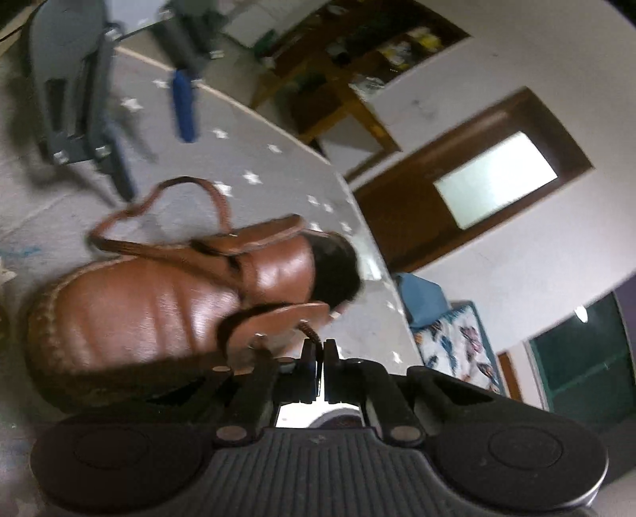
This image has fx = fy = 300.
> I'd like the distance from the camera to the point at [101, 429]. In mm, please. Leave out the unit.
46
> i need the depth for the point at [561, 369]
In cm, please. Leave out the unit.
184.3
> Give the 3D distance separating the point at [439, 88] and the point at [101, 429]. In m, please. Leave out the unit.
2.690
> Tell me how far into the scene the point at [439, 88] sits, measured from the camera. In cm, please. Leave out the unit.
194.7
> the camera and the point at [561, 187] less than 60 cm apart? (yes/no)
no
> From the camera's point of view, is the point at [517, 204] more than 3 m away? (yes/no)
no
